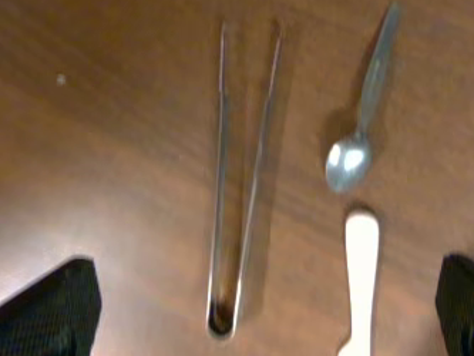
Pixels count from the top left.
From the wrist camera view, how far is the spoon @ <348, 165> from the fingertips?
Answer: 22.2 centimetres
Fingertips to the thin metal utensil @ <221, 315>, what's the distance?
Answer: 28.2 centimetres
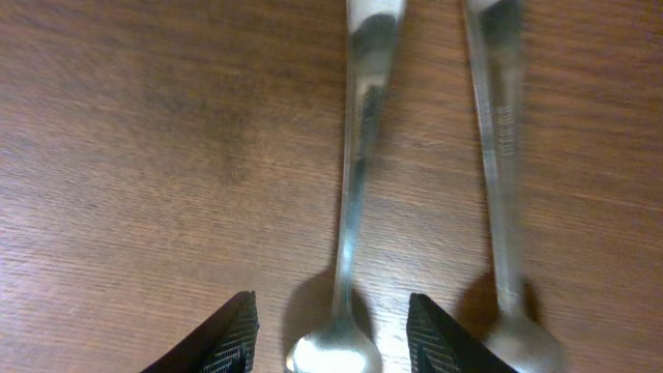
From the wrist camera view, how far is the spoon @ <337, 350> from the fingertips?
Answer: 4.6 centimetres
